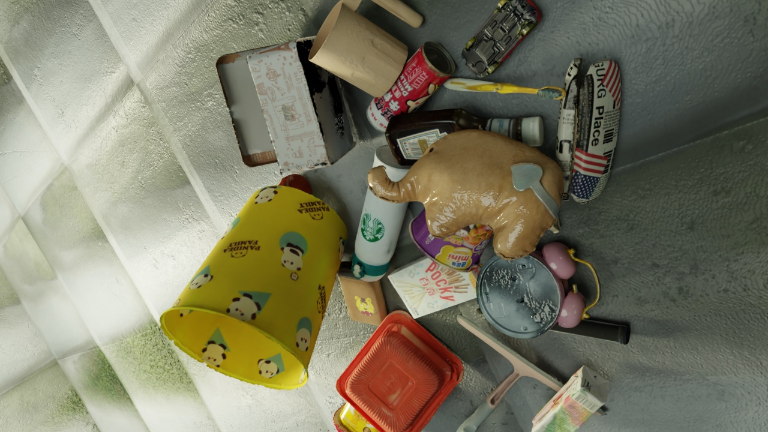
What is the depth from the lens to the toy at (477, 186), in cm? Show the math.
Edge pixels: (373, 168), (553, 225)
Physical size across the line of sight ~ 22.1 cm
Apparent size = sqrt((553 - 373)**2 + (225 - 168)**2) = 189 px
Focal length ~ 550 px
Depth = focal length * physical size / apparent size = 550 * 22.1 / 189 = 64.3 cm
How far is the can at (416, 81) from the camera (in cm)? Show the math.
Edge pixels: (372, 126), (447, 51)
Physical size across the line of sight ~ 14.1 cm
Apparent size = sqrt((447 - 372)**2 + (126 - 51)**2) = 106 px
Depth = focal length * physical size / apparent size = 550 * 14.1 / 106 = 73.2 cm
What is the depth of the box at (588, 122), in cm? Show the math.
Edge pixels: (595, 62), (581, 202)
Physical size across the line of sight ~ 15.6 cm
Apparent size = sqrt((595 - 581)**2 + (202 - 62)**2) = 141 px
Depth = focal length * physical size / apparent size = 550 * 15.6 / 141 = 60.9 cm
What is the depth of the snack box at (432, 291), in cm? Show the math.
Edge pixels: (400, 297), (475, 271)
Physical size across the line of sight ~ 12.4 cm
Apparent size = sqrt((475 - 400)**2 + (297 - 271)**2) = 79 px
Depth = focal length * physical size / apparent size = 550 * 12.4 / 79 = 86.3 cm
